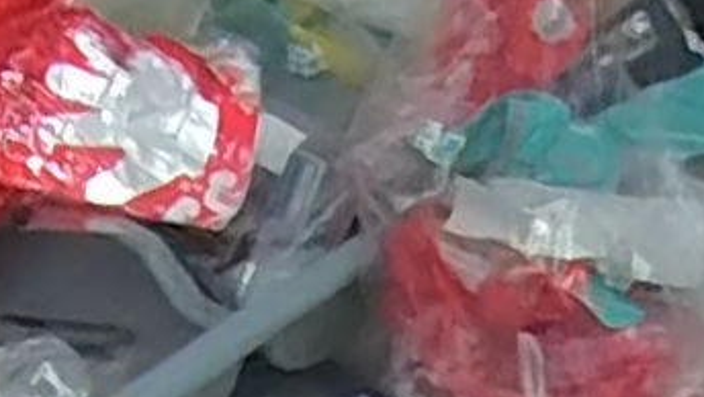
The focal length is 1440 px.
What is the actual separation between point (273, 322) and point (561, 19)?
8.31 inches

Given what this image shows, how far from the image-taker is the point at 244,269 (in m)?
0.790

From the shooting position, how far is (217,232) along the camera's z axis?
823 mm

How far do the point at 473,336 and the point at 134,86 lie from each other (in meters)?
0.260

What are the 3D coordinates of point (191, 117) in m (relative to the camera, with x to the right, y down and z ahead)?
(-0.094, -0.047, 0.839)

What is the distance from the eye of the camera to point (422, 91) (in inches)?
29.50

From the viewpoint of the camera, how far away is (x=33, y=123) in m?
0.802

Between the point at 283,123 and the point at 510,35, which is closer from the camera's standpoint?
the point at 510,35

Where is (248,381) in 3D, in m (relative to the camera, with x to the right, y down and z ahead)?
(-0.057, 0.100, 0.784)

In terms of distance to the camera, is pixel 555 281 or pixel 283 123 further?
pixel 283 123

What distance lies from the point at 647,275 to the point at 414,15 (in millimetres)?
225

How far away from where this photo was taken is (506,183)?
70.6 centimetres

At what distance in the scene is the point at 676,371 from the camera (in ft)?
2.322

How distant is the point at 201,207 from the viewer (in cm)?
82.0

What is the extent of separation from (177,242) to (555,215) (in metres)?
0.226

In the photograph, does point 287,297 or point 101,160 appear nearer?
point 287,297

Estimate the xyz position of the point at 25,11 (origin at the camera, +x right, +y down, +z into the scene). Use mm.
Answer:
(-190, -109, 826)

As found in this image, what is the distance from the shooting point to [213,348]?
0.717 metres

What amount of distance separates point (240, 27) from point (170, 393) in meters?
0.279

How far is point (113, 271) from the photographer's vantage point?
0.784 meters

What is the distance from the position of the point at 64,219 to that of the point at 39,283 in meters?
0.039
